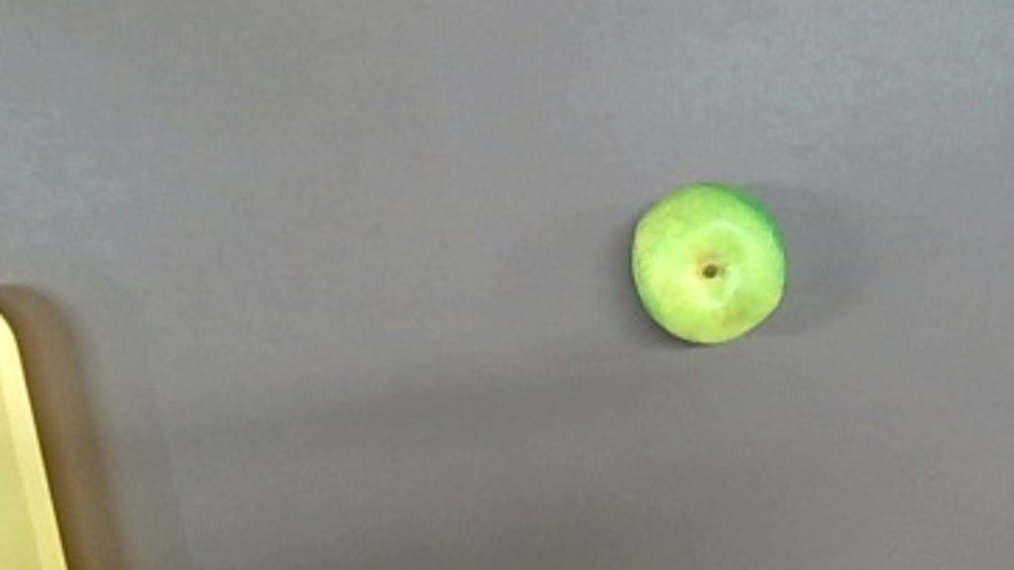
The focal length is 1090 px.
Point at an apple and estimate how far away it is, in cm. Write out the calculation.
Position in the image: (706, 251)
Edge pixels: (675, 195), (744, 333)
Apparent size = sqrt((744 - 675)**2 + (333 - 195)**2) = 154 px
Actual size ~ 7.7 cm
Distance from the camera = focal length * actual size / apparent size = 1090 * 7.7 / 154 = 54.5 cm
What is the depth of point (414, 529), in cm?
63.8
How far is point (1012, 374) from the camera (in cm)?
59.9
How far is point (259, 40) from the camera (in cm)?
58.4
